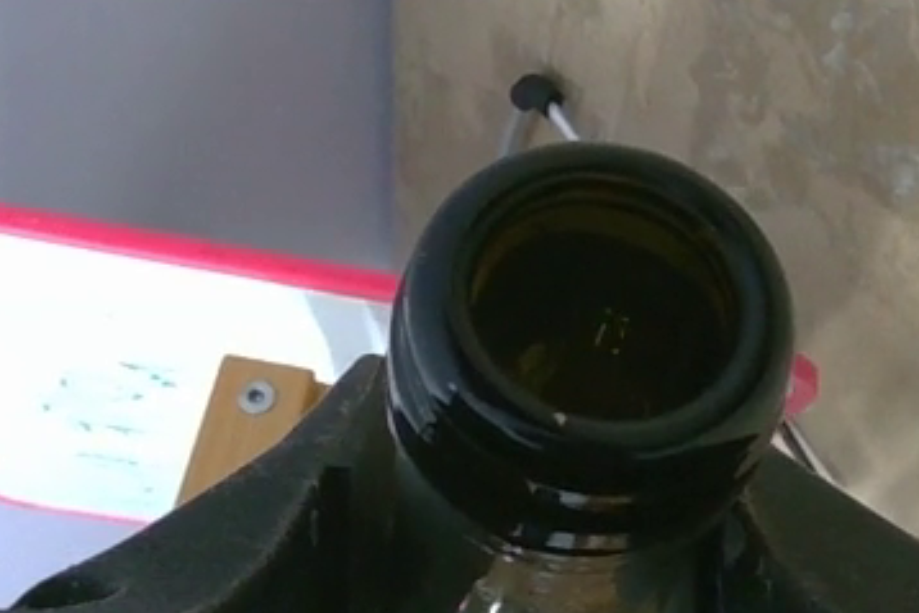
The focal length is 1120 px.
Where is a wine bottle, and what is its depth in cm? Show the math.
Location: (589, 324)
Endpoints: (399, 499), (719, 516)
Size in the image = sqrt((719 - 399)**2 + (516 - 499)**2) = 320 px
Physical size ~ 2.9 cm
Depth = focal length * physical size / size in the image = 1120 * 2.9 / 320 = 10.2 cm
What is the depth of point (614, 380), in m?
0.11
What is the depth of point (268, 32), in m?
0.46
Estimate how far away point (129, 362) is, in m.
0.32
